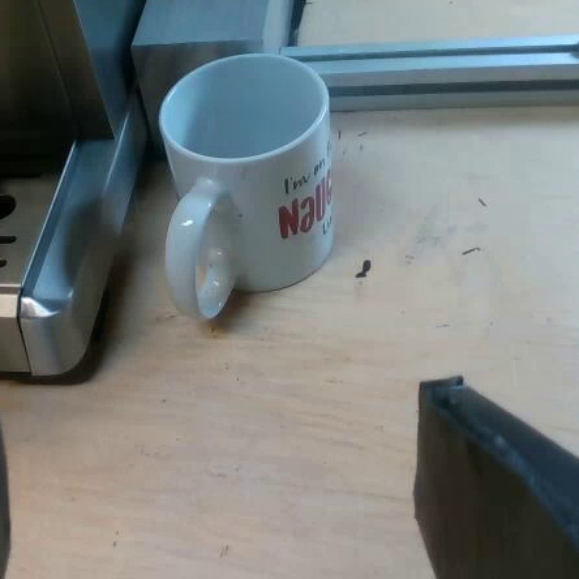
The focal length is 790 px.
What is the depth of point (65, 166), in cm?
43.3
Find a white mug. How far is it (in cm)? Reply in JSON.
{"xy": [254, 175], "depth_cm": 36.2}
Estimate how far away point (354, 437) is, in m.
0.364
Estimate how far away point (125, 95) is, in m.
0.468
